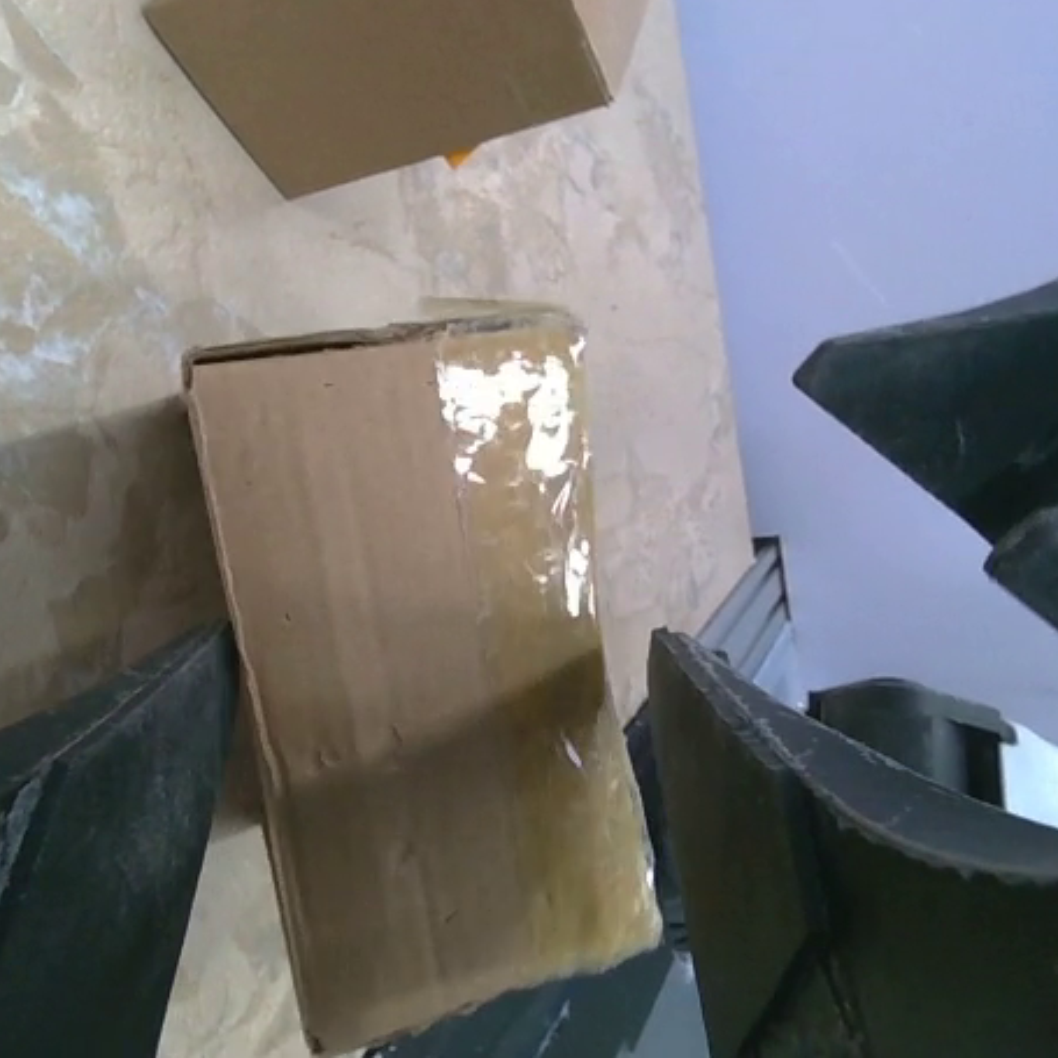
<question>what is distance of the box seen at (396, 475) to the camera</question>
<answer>Close to 0.136 meters.</answer>
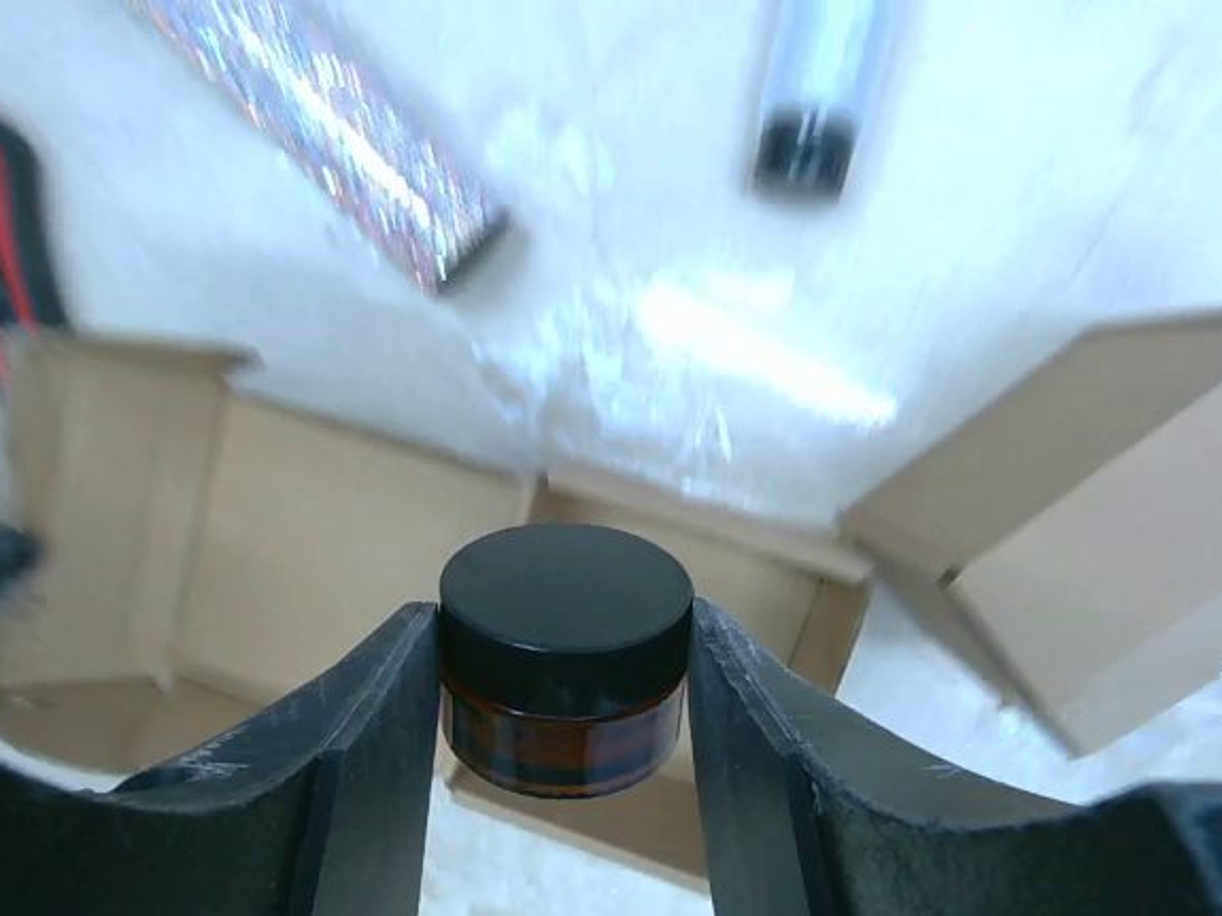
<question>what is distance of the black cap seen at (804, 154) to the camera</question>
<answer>Close to 0.262 meters.</answer>
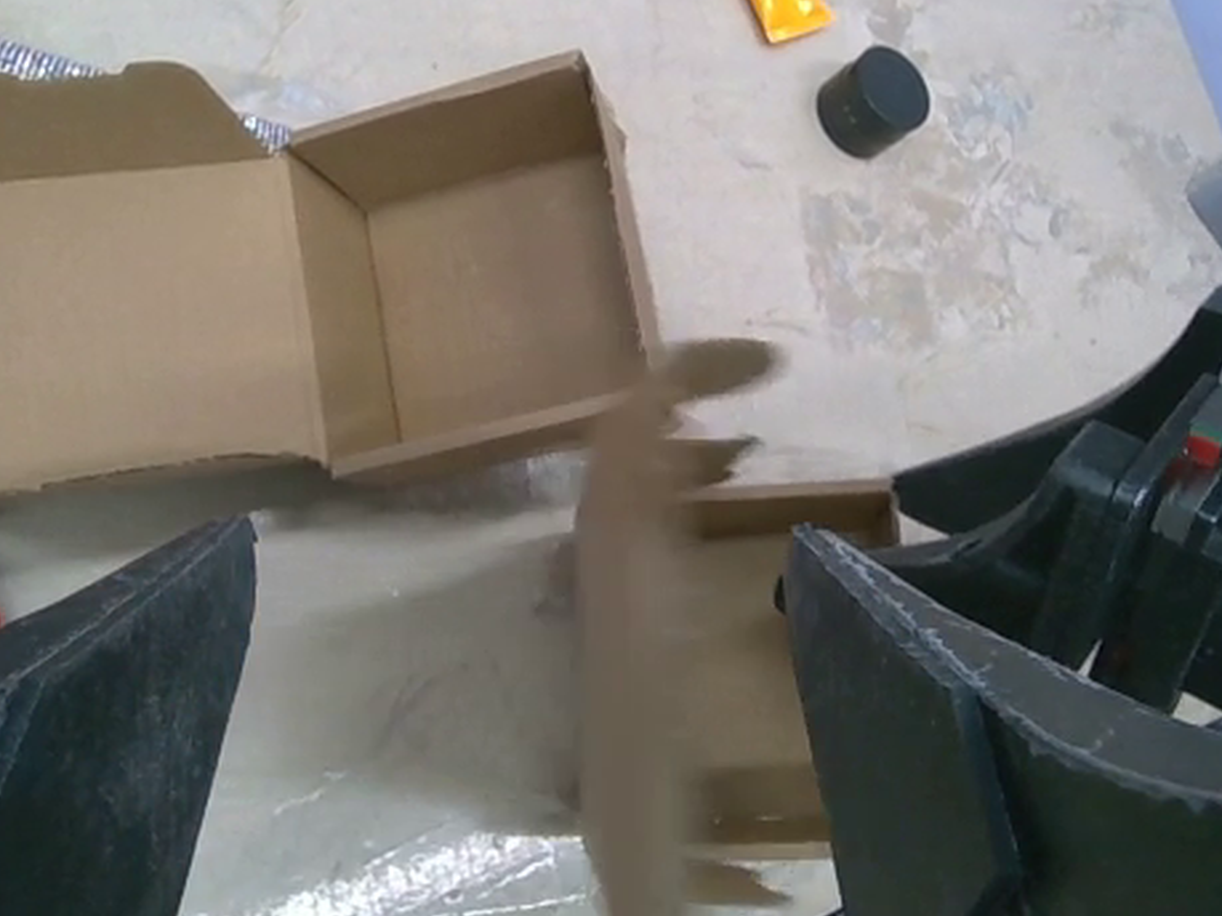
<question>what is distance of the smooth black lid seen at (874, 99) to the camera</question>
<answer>Close to 0.489 meters.</answer>
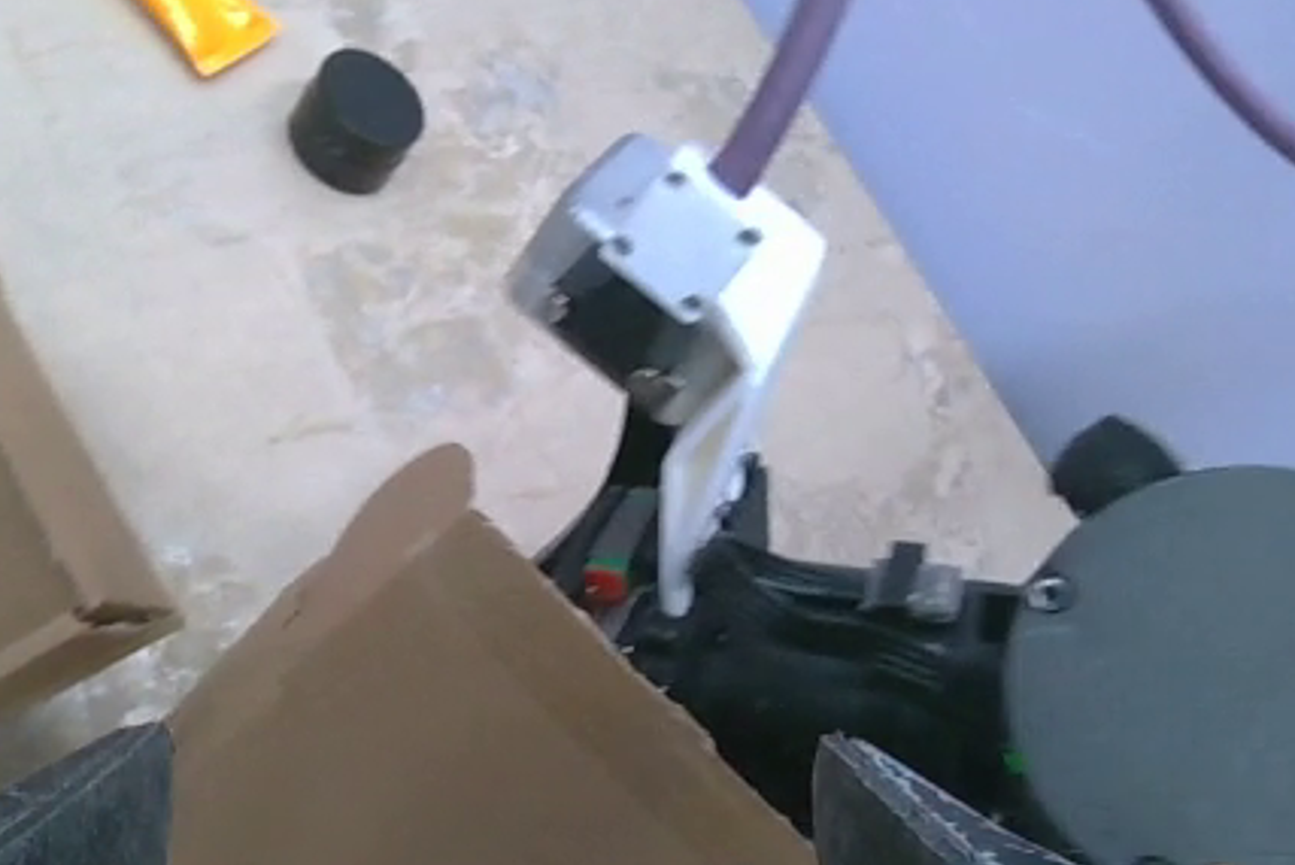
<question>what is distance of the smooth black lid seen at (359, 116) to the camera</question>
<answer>Close to 0.445 meters.</answer>
